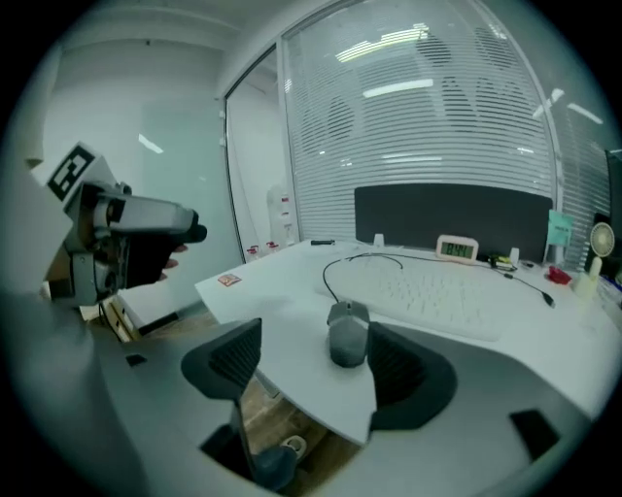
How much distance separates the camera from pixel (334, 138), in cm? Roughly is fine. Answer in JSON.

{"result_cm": 60}

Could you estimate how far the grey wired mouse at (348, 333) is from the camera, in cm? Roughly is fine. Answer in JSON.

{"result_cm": 17}

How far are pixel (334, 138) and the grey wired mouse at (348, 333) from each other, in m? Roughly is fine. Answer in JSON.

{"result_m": 0.77}

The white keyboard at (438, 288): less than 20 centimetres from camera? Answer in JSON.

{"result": false}

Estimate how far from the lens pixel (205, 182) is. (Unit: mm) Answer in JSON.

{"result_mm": 1150}

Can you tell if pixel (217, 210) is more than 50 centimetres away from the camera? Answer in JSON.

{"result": true}

